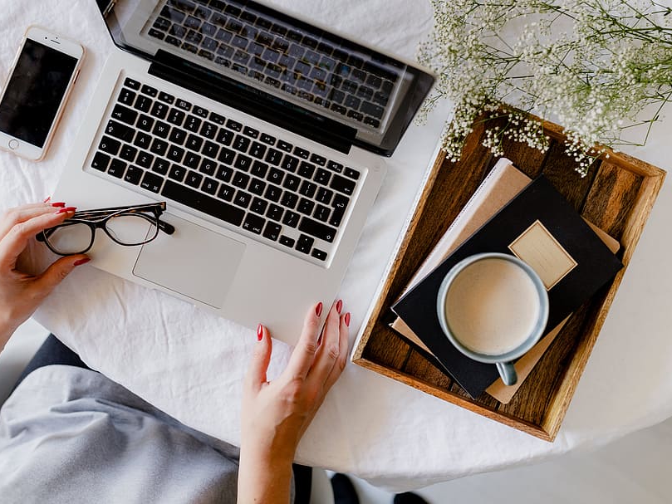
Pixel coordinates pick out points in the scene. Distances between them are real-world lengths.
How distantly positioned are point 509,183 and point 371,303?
254 mm

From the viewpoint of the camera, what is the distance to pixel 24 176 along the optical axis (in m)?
0.82

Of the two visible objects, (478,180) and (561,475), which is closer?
(478,180)

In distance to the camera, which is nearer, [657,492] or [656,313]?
[656,313]

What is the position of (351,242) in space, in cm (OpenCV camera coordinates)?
(2, -1, 79)

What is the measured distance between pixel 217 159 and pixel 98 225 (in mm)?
188

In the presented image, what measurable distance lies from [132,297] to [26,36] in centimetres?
41

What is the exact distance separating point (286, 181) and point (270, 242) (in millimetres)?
90

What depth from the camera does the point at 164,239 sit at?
31.0 inches

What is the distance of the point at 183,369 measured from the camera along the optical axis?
82 cm

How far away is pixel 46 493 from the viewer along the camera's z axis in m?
0.81

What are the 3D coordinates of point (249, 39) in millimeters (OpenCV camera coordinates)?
(-106, -262, 683)

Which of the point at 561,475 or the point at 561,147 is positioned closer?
the point at 561,147

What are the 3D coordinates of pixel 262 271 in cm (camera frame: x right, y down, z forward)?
(-11, 3, 79)

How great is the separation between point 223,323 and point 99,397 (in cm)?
31

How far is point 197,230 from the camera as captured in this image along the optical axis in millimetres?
789

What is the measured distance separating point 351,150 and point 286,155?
0.09 meters

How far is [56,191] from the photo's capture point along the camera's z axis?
2.59 feet

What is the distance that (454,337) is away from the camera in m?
0.69

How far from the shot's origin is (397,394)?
2.66 ft

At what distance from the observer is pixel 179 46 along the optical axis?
0.73 meters
